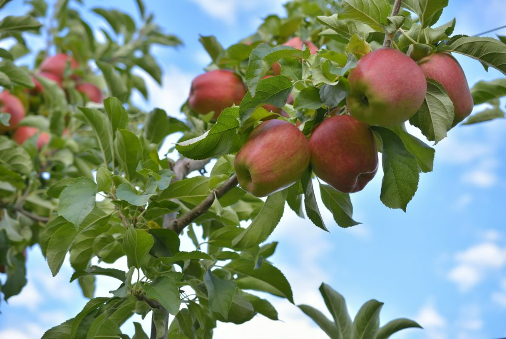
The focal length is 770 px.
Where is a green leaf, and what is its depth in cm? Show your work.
Pixel: (396, 171)
Edge pixels: (389, 130), (403, 210)
Size in the image = √((403 - 389)² + (210 - 130)²) = 81 px
Real size ≈ 8.0 cm
Depth = focal length · real size / size in the image = 770 · 8.0 / 81 = 76.0 cm
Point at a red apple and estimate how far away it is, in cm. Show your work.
Pixel: (385, 88)
Edge pixels: (352, 115), (416, 63)
Size in the image = √((416 - 352)² + (115 - 63)²) = 82 px
Real size ≈ 7.6 cm
Depth = focal length · real size / size in the image = 770 · 7.6 / 82 = 71.4 cm
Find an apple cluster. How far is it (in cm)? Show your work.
Pixel: (342, 128)
Edge pixels: (235, 157), (466, 84)
Size in the image = √((466 - 235)² + (157 - 84)²) = 242 px
Real size ≈ 23.6 cm
Depth = focal length · real size / size in the image = 770 · 23.6 / 242 = 75.1 cm
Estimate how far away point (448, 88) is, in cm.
74.8
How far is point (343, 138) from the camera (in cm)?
74.6
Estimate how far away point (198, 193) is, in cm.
87.2
